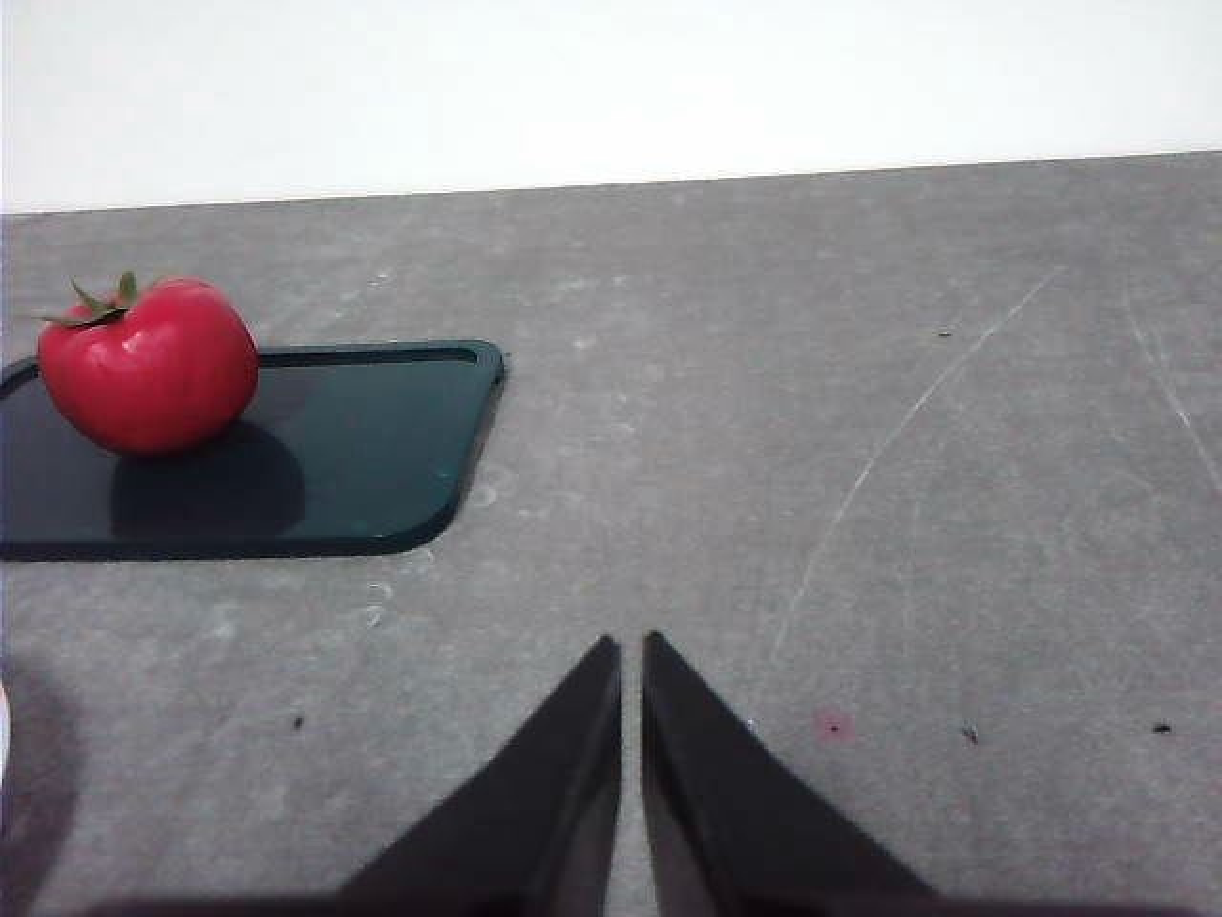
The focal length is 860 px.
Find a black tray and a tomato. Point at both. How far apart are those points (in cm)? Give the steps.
Black tray: pixel (346, 457), depth ≈ 37.3 cm
Tomato: pixel (149, 367), depth ≈ 34.6 cm
Offset in the image plane ≈ 7.8 cm
Depth offset = 37.3 - 34.6 = 2.7 cm
Straight-line distance = √(offset in the image plane² + depth offset²) = √(7.8² + 2.7²) = 8.3 cm
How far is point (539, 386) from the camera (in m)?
0.42
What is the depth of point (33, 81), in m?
0.66
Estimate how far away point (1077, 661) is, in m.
0.26
